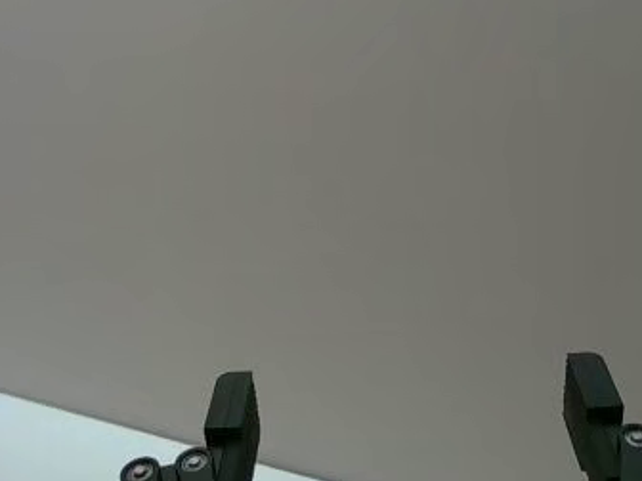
the surface at (581,233) depth:
402 millimetres
estimated depth of the surface at (551,304):
424 millimetres
estimated depth of the surface at (480,20):
391 millimetres
